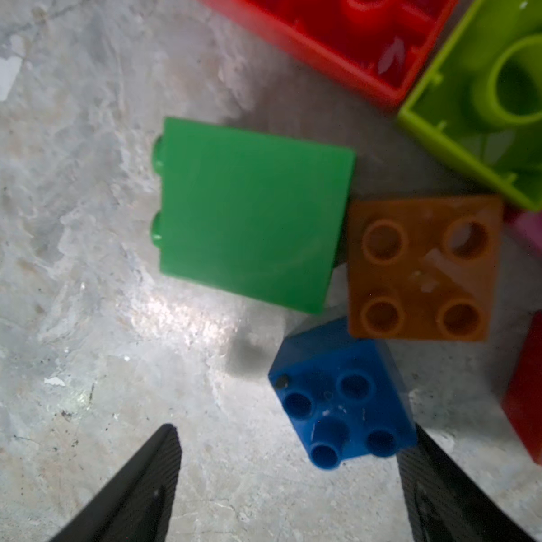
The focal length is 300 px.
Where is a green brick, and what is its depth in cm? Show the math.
Pixel: (245, 230)
Endpoints: (161, 197), (339, 233)
Size in the image = sqrt((339 - 161)^2 + (233 - 197)^2) = 182 px
True size: about 3.8 cm
Depth = focal length * true size / size in the image = 300 * 3.8 / 182 = 6.3 cm
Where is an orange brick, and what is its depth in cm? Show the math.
Pixel: (422, 245)
Endpoints: (348, 268), (496, 268)
Size in the image = 496 - 348 = 148 px
True size: about 3.1 cm
Depth = focal length * true size / size in the image = 300 * 3.1 / 148 = 6.3 cm
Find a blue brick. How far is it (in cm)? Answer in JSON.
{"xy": [335, 379], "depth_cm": 8.0}
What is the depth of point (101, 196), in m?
0.10
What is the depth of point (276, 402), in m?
0.11
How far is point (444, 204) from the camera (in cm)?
6.3
